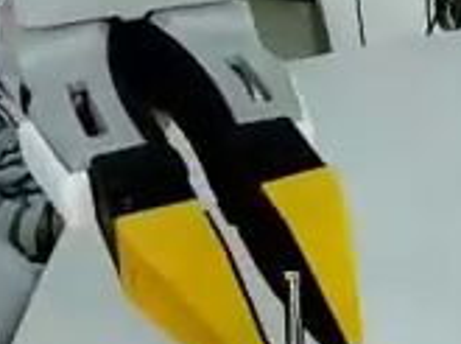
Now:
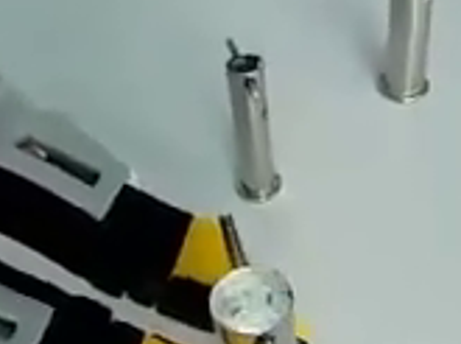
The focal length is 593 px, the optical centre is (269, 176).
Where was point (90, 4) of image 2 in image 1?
[382, 139]
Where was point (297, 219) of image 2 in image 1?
out of view
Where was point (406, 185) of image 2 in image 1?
out of view
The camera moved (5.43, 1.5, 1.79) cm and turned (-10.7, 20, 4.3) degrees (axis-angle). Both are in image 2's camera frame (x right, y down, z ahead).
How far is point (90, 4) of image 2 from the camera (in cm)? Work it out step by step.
In image 1: (382, 139)
Lens distortion: too large to triangulate
Depth ~ 38.2 cm
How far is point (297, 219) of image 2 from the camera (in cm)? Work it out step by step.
In image 1: out of view, so can't triangulate
Depth ~ 23.3 cm
